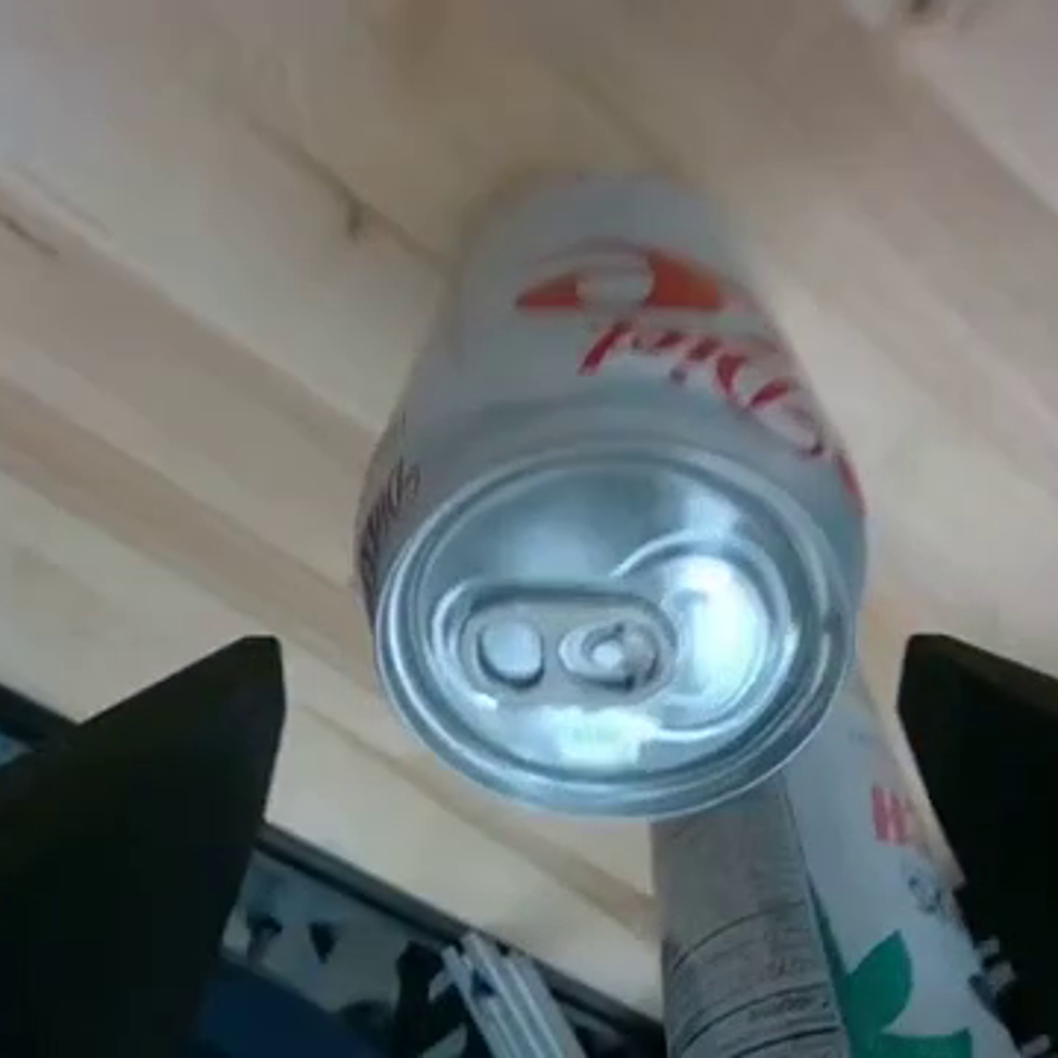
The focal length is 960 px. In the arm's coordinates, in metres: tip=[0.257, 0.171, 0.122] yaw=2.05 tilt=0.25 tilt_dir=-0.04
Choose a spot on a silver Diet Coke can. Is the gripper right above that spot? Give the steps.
Silver Diet Coke can: pixel (612, 545)
Spot straight below the gripper: (615, 682)
Gap right in the image: about -0.002 m
Gap up in the image: about 0.017 m
Image right, in the arm's axes = (cos(yaw), sin(yaw)) = (cos(2.05), sin(2.05)) = (-0.461, 0.887)
Image up, in the arm's axes = (-sin(yaw), cos(yaw)) = (-0.887, -0.461)
Move = gap right * image right + gap up * image up = -0.002 * (-0.461, 0.887) + 0.017 * (-0.887, -0.461) = (-0.014, -0.010) m
Target = tip + move = (0.257, 0.171) + (-0.014, -0.010) = (0.243, 0.161) m
Distance to move = sqrt((-0.014)^2 + (-0.010)^2) = 0.017 m
Lined up (within 0.02 m)? 0.017 < 0.02, so yes
